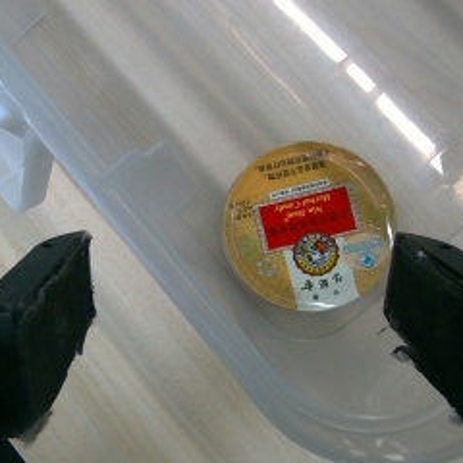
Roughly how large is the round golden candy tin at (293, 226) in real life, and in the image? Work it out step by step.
Physical span: about 6.7 cm
Edges: (224, 226), (394, 226)
Span in the image = 394 - 224 = 170 px
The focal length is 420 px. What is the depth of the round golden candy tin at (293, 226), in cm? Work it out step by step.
Depth = focal length * physical span / span in the image = 420 * 6.7 / 170 = 16.6 cm
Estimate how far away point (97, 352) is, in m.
0.20
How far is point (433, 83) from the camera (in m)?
0.19
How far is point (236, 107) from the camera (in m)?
0.20
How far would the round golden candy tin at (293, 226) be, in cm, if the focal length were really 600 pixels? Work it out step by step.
Depth = focal length * physical span / span in the image = 600 * 6.7 / 170 = 23.6 cm
